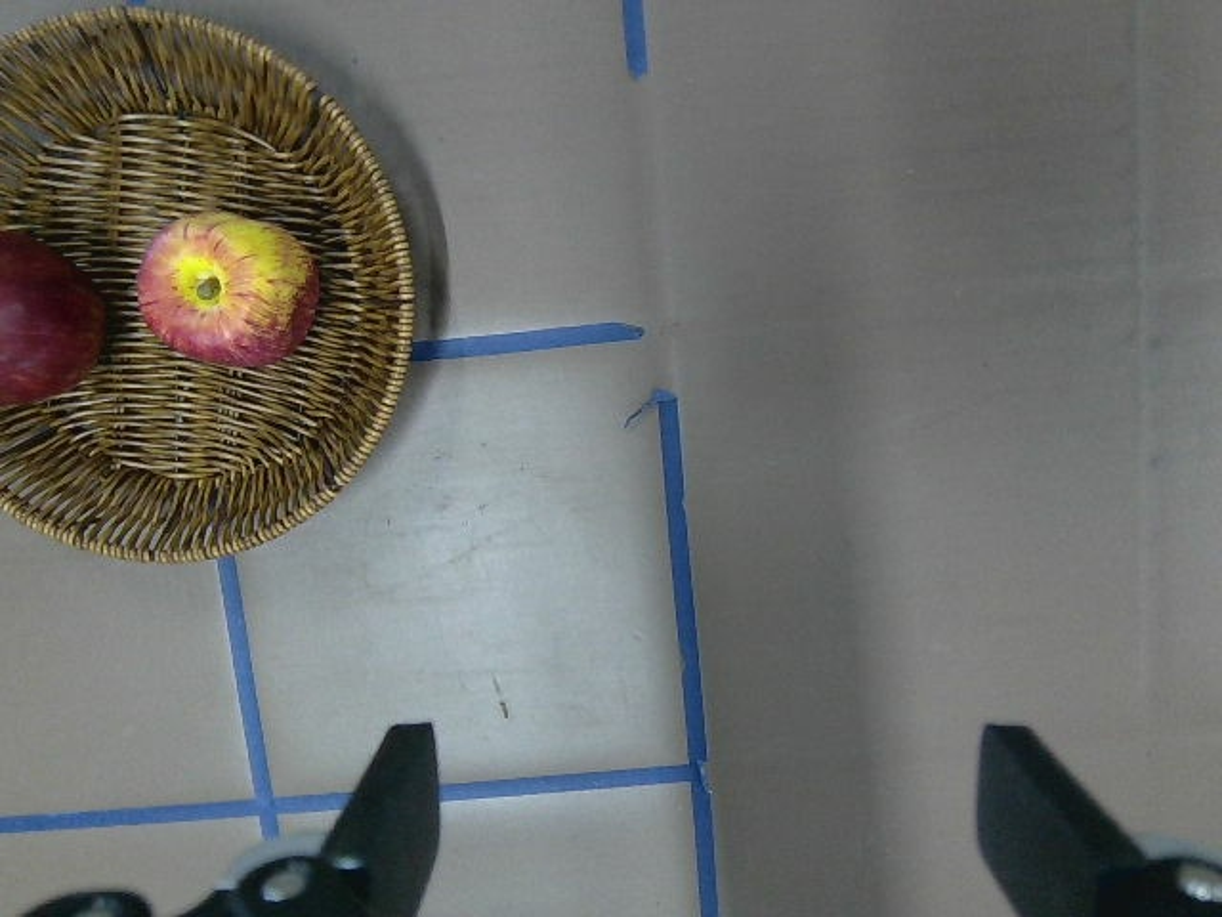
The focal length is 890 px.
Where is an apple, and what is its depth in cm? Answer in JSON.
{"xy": [226, 281], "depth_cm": 37.2}
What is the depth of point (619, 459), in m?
0.452
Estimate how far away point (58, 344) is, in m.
0.391
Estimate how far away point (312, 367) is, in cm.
44.0
